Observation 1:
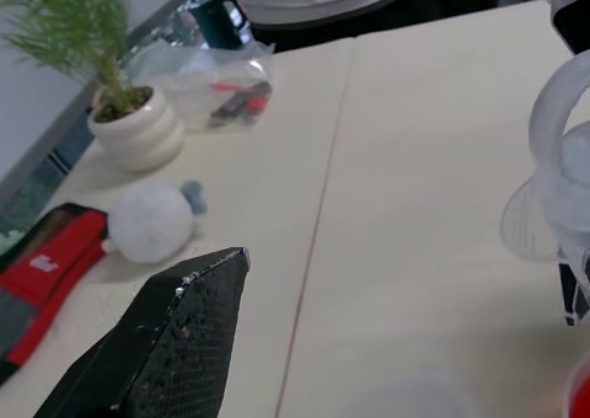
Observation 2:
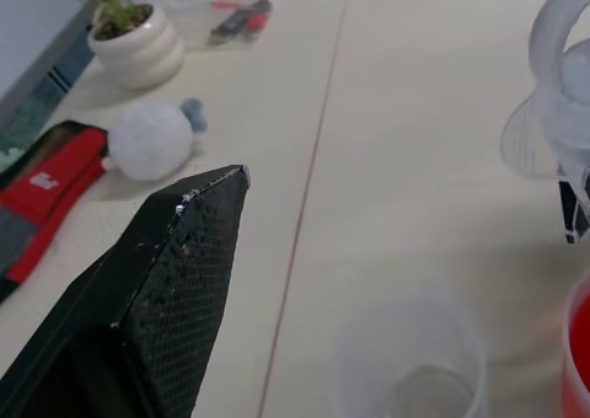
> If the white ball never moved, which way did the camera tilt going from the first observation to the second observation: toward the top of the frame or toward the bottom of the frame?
toward the bottom of the frame
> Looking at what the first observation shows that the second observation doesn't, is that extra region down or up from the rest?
up
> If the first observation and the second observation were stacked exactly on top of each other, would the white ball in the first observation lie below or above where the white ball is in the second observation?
below
